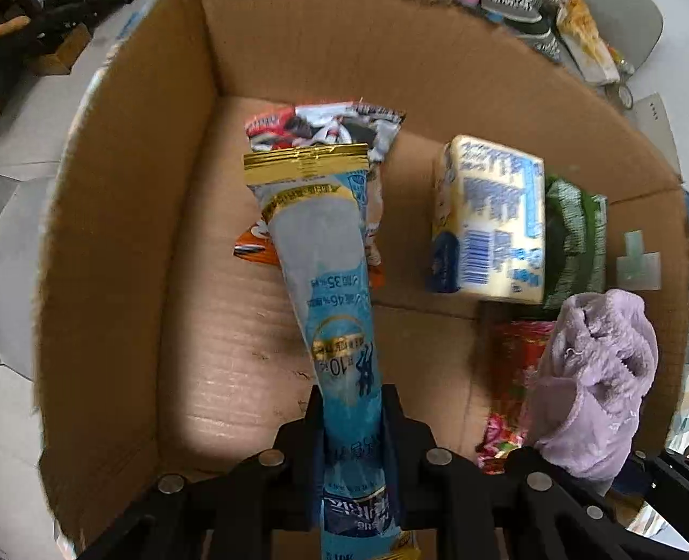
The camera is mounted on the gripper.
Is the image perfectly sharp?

No, it looks somewhat soft and grainy.

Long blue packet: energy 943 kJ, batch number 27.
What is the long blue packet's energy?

943 kJ

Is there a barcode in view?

Yes, a barcode is visible on one of the packages.

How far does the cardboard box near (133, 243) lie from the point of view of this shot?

I'd say 12.1 cm.

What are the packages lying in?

They are in an open cardboard box.

